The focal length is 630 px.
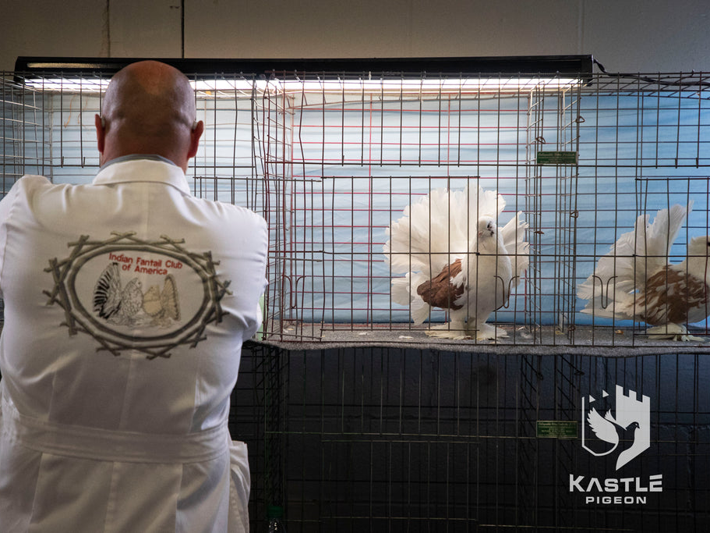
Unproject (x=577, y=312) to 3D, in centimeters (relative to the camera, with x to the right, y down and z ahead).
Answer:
(89, 18, 252)

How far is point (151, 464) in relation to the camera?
1.12 metres

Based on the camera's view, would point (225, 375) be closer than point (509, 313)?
Yes

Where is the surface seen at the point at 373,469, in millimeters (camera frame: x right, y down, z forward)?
(78, 843, 2606)

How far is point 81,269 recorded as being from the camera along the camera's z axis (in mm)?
1059

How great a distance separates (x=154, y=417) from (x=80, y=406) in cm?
13

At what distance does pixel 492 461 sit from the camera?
262 cm

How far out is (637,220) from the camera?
7.10ft

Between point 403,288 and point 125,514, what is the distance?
1.44 meters

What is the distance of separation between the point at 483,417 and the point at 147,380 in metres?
1.83

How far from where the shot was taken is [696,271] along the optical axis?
2162 mm

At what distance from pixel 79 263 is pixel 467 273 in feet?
4.45

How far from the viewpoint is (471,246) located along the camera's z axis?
224 centimetres

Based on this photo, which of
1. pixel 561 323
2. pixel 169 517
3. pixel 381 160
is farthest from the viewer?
pixel 561 323

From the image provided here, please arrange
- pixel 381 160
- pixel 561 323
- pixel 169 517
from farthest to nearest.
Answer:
pixel 561 323, pixel 381 160, pixel 169 517

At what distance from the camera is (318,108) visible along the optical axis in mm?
2604

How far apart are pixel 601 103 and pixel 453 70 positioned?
0.84m

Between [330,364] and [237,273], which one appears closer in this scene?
[237,273]

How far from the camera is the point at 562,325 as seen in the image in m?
2.32

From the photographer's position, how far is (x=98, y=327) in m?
1.06

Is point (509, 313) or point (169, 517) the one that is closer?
point (169, 517)

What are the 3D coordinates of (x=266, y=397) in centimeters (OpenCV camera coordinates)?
(-35, 52, 249)

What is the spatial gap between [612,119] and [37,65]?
2219mm
